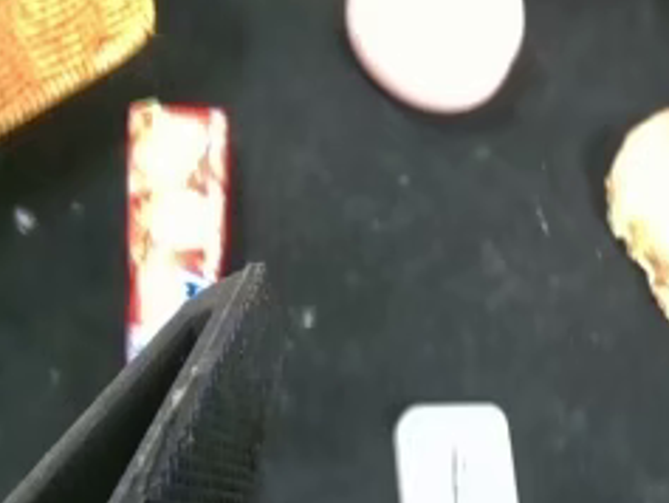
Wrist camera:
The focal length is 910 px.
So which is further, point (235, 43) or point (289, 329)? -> Point (235, 43) sits farther back.
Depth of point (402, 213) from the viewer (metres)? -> Estimated at 0.334m.
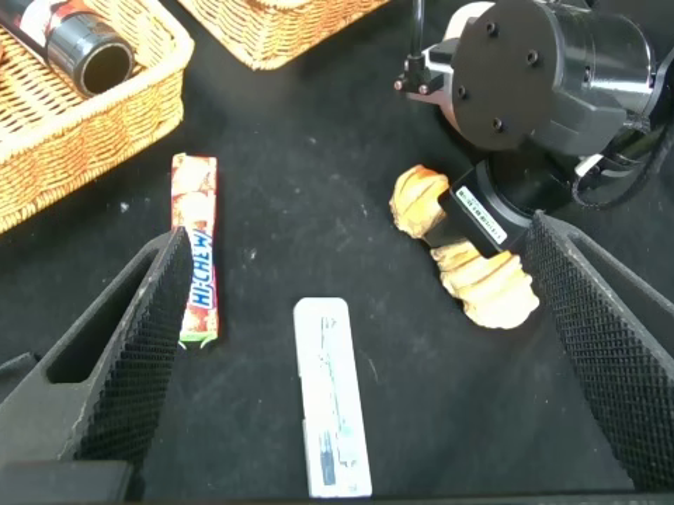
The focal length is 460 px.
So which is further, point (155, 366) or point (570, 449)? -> Point (570, 449) sits farther back.
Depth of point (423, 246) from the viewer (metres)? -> Estimated at 0.367m.
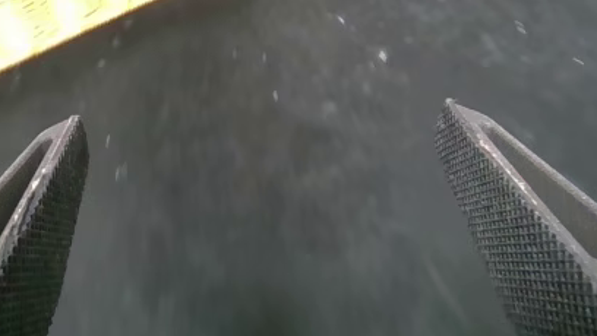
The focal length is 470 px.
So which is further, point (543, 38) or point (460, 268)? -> Point (543, 38) sits farther back.
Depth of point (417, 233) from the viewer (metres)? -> Estimated at 0.274m.
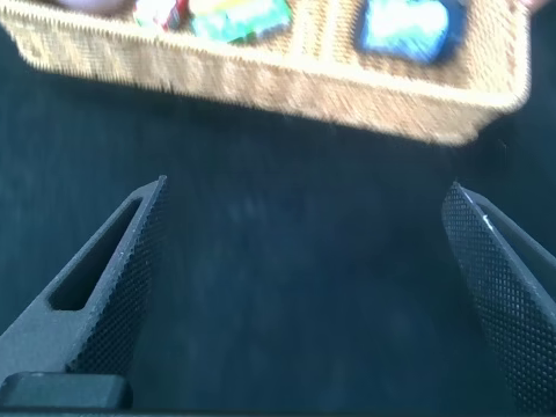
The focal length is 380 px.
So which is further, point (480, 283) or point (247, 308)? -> Point (247, 308) sits farther back.
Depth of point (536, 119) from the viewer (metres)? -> Estimated at 0.341m.
